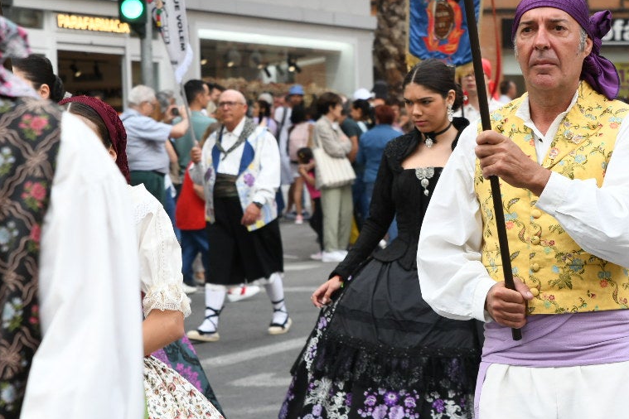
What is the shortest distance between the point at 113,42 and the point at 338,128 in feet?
14.9

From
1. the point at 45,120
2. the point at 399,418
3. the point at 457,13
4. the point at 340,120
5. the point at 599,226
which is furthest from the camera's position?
the point at 340,120

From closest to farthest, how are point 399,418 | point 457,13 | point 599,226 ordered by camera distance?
point 599,226 < point 399,418 < point 457,13

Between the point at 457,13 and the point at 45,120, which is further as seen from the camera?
the point at 457,13

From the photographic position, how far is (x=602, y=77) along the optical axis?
410 centimetres

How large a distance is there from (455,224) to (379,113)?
460 inches

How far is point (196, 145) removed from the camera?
1330 cm

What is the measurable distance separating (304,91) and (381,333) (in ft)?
62.9

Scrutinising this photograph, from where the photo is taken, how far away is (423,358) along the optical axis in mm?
5859

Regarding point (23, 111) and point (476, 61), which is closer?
point (23, 111)

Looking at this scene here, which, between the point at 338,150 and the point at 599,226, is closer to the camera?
the point at 599,226

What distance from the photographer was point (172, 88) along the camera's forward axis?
20.3m

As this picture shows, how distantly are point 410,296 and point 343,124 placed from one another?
1303cm

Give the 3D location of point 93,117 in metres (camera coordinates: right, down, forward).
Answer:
(-0.61, -0.26, 4.25)

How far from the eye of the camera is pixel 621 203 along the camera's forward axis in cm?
374

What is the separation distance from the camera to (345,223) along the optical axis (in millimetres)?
18134

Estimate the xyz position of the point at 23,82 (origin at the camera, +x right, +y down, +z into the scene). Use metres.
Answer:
(-0.43, -0.19, 2.27)

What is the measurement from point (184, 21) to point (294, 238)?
23.4ft

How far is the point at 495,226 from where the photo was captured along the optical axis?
4000 millimetres

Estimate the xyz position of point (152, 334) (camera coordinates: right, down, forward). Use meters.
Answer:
(-0.41, 0.32, 3.91)

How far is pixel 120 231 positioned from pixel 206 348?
9036 millimetres

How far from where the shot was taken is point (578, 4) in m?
4.05

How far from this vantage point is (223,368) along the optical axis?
10102 millimetres
